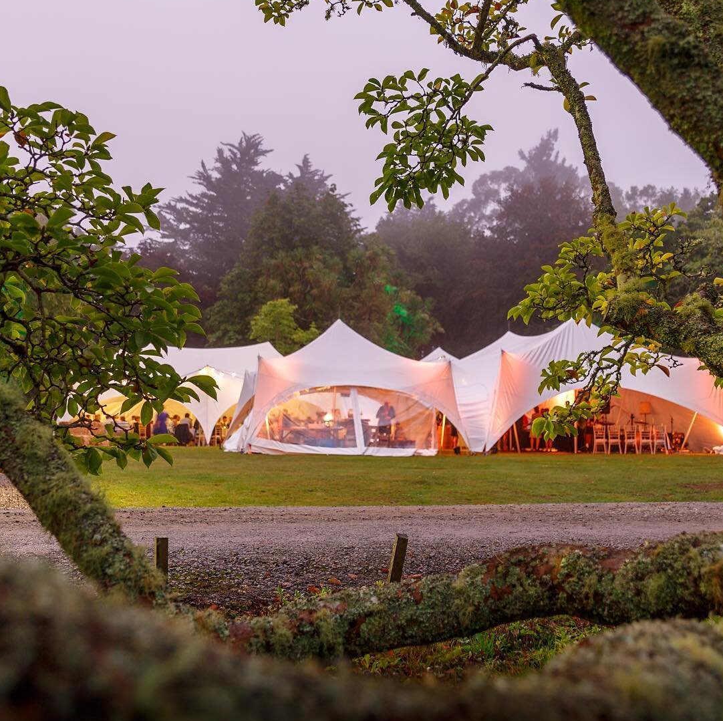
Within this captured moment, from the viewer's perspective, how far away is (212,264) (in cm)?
5230

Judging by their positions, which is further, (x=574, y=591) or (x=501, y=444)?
(x=501, y=444)

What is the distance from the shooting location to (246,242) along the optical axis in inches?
1575

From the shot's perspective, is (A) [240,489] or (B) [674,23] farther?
(A) [240,489]

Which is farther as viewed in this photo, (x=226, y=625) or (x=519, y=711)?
(x=226, y=625)

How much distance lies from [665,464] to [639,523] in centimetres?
1040

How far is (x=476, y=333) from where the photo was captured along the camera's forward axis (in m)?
46.2

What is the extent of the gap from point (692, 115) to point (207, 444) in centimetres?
2395

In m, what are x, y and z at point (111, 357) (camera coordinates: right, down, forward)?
(-1.04, -0.01, 2.46)

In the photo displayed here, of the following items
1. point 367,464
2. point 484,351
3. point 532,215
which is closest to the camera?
point 367,464

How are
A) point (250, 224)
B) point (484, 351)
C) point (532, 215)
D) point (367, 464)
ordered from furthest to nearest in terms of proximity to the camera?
point (532, 215)
point (250, 224)
point (484, 351)
point (367, 464)

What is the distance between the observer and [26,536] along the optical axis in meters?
6.62

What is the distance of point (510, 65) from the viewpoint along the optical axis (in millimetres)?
3551

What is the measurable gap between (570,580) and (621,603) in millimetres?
144

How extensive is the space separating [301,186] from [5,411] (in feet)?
139

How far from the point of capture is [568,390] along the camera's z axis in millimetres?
21286

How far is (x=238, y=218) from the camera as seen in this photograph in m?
58.5

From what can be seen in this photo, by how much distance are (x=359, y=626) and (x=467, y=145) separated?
2692 millimetres

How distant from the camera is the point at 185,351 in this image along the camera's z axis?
88.4 ft

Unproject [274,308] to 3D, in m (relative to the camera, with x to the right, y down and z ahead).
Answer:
(-4.25, -2.60, 28.71)

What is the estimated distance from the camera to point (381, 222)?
62.3 metres

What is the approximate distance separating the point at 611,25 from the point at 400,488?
411 inches

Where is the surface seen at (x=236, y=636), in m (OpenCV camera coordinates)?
(-0.34, 0.74, 1.63)
